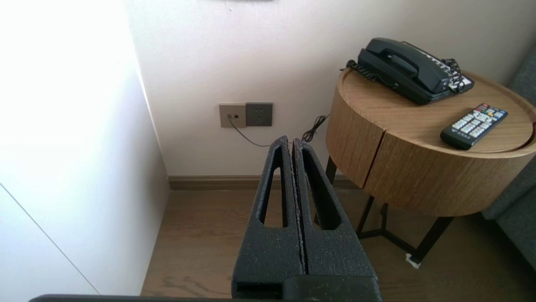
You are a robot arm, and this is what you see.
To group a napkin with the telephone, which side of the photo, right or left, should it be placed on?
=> Right
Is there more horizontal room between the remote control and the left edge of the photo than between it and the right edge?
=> Yes
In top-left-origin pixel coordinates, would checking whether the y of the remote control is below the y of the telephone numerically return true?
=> No
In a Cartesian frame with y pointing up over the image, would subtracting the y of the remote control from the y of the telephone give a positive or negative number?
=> Positive
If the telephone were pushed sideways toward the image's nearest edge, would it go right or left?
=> Right
